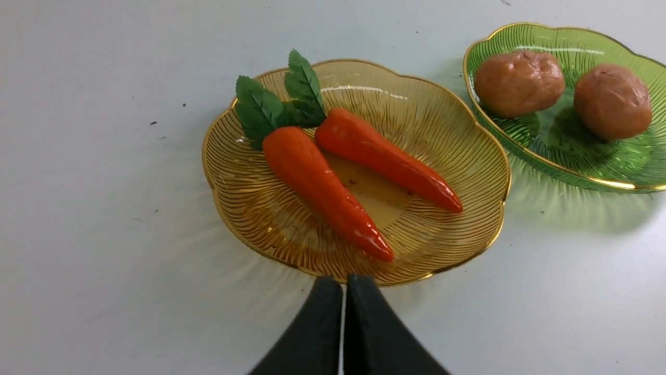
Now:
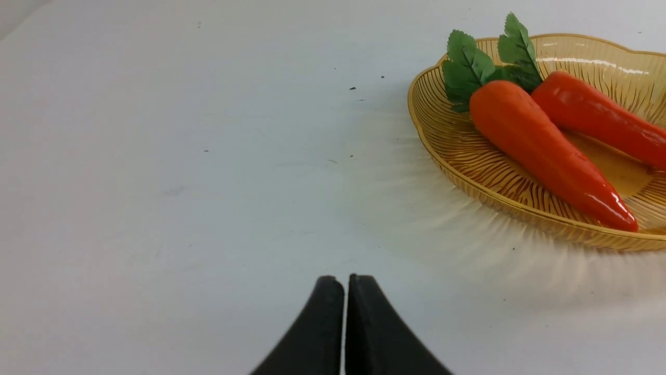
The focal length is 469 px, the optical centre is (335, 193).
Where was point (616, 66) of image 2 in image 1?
[387, 93]
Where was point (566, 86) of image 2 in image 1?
[343, 124]
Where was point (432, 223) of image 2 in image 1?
[234, 276]
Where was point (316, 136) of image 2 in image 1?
[117, 190]
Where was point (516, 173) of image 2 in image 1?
[306, 211]
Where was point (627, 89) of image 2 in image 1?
[398, 110]
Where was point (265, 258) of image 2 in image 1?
[74, 349]
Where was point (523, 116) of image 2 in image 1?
[304, 165]
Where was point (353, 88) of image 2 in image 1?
[154, 123]
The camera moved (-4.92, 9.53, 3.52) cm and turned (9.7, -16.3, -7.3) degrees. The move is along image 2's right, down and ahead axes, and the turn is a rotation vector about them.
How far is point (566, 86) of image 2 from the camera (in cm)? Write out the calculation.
In image 1: (343, 124)
Lens distortion: small
Without the rotation = (343, 124) rotated by (-9.7, 16.3, 7.3) degrees = (484, 213)
Shift in y = 213 − 86 = 127 px
Pixels from centre = 213 − 193 = 20 px
Depth = (focal length × move down − pixels from centre × move ahead) ÷ shift = (469 × 9.53 − 20 × 3.52) ÷ 127 = (4469.57 − 70.4) ÷ 127 = 4399.17 ÷ 127 = 34.6 cm
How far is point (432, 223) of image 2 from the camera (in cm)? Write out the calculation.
In image 1: (234, 276)
Lens distortion: small
Without the rotation = (234, 276) rotated by (-9.7, 16.3, 7.3) degrees = (352, 353)
Shift in y = 353 − 223 = 130 px
Pixels from centre = 353 − 193 = 160 px
Depth = (focal length × move down − pixels from centre × move ahead) ÷ shift = (469 × 9.53 − 160 × 3.52) ÷ 130 = (4469.57 − 563.2) ÷ 130 = 3906.37 ÷ 130 = 30.0 cm
